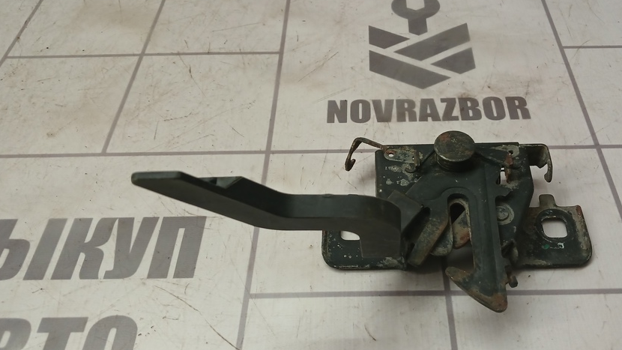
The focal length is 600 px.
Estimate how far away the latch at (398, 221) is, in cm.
30.0
